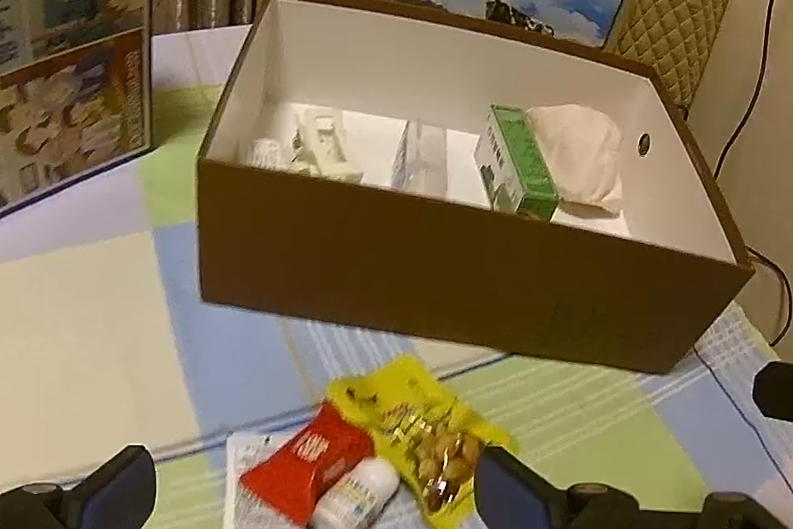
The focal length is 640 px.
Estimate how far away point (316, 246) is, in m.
0.358
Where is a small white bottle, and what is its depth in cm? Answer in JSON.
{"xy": [356, 497], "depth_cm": 31.5}
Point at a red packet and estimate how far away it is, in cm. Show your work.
Location: (307, 466)
Edges: (267, 507), (348, 422)
Apparent span = √((348 − 267)² + (507 − 422)²) = 117 px
Real span ≈ 6.2 cm
Depth = focal length × real span / apparent span = 640 × 6.2 / 117 = 33.9 cm
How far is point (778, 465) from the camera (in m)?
0.372
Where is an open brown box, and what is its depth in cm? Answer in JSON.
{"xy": [444, 264], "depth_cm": 35.8}
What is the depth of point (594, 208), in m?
0.521
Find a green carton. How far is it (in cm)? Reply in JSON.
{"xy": [521, 162], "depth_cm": 45.8}
